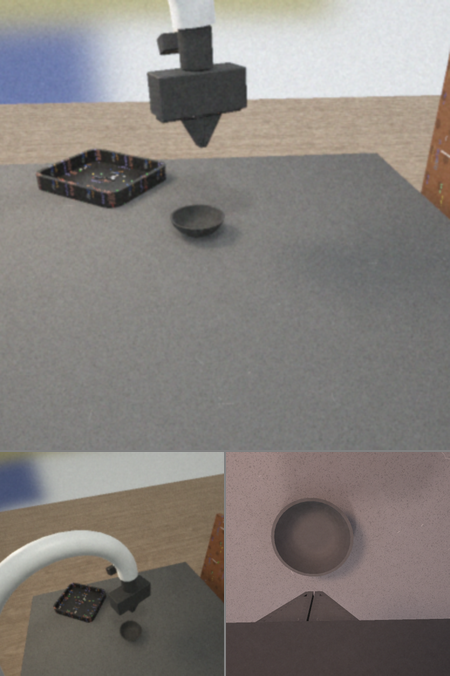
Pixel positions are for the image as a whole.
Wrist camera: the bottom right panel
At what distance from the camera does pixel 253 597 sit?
0.28 m

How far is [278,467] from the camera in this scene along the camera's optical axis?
22.0cm

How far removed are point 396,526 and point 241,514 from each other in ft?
0.53

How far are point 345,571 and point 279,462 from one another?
0.433 feet

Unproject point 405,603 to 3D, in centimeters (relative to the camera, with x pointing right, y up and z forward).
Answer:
(8.5, -5.0, 28.9)

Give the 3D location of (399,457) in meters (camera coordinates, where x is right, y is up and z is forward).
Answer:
(0.059, 0.101, 0.221)

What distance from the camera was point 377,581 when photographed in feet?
0.90

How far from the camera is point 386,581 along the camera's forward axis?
0.28 meters

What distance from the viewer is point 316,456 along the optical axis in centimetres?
21.7

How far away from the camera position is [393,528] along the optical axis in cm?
24.9

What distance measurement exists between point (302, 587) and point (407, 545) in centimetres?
13.1

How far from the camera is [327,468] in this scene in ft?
0.73

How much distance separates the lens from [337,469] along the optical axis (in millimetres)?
223
